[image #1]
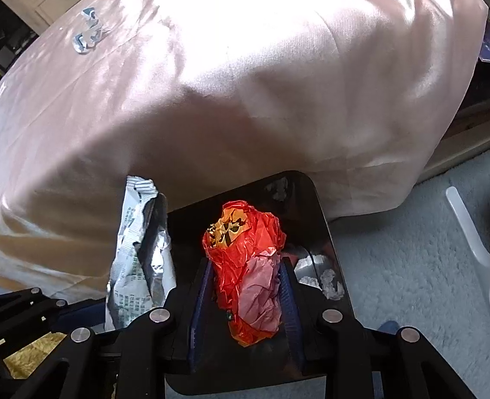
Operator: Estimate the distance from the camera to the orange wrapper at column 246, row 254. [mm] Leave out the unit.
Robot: 106
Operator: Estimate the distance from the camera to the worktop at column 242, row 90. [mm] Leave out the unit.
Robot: 127
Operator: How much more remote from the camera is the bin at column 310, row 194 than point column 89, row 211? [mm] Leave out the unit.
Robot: 55
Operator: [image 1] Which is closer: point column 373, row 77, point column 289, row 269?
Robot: point column 289, row 269
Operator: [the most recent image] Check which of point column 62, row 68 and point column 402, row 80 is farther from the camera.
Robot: point column 62, row 68
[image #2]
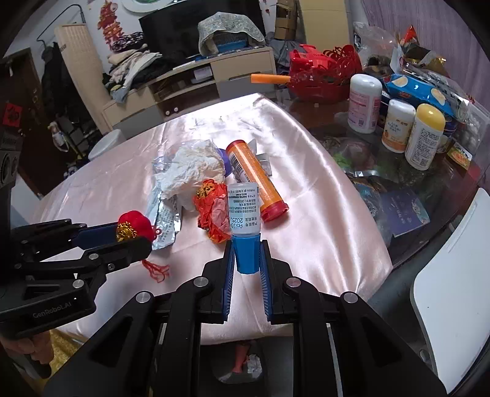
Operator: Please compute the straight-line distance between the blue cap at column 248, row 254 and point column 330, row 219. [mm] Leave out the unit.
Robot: 110
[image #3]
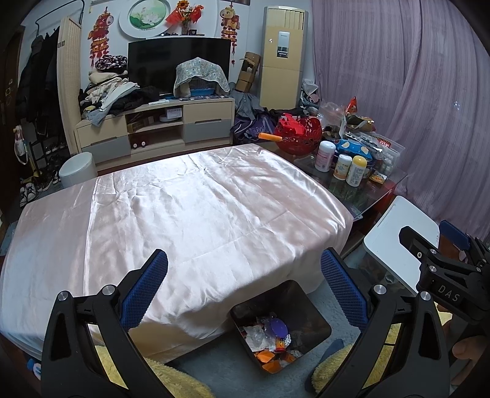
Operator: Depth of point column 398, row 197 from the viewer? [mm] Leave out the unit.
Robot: 790
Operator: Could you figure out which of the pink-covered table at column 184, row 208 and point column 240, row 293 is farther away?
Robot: pink-covered table at column 184, row 208
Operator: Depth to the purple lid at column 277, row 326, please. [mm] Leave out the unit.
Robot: 483
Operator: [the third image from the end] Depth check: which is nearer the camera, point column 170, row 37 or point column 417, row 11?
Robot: point column 417, row 11
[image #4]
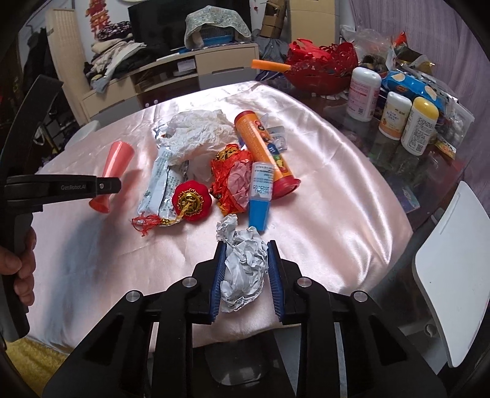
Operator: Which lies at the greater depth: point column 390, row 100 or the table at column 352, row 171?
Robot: point column 390, row 100
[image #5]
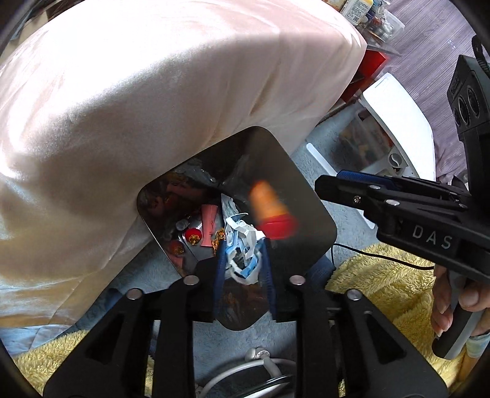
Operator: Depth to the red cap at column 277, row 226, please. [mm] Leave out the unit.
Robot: 222
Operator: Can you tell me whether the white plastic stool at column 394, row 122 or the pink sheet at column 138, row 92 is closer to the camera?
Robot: pink sheet
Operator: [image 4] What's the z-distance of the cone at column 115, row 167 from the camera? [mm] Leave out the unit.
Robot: 185
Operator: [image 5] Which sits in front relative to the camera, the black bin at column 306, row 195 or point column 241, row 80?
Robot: point column 241, row 80
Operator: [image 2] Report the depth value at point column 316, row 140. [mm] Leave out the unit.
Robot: 247
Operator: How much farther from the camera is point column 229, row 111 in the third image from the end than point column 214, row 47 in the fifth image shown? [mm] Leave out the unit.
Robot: 1576
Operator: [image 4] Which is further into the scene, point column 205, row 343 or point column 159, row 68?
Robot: point column 159, row 68
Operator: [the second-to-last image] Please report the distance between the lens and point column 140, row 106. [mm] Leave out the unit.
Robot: 1194
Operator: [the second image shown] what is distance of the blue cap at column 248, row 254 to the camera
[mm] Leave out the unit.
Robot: 111
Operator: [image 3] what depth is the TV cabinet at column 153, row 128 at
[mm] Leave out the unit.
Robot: 1437
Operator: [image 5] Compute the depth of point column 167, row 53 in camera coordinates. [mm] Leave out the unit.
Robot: 61
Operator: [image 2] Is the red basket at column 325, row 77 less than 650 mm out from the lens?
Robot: Yes.
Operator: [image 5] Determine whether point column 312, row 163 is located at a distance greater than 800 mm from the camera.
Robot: No.
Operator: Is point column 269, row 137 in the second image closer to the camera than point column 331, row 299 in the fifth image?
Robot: No.
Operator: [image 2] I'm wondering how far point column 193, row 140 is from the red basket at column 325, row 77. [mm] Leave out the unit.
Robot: 294
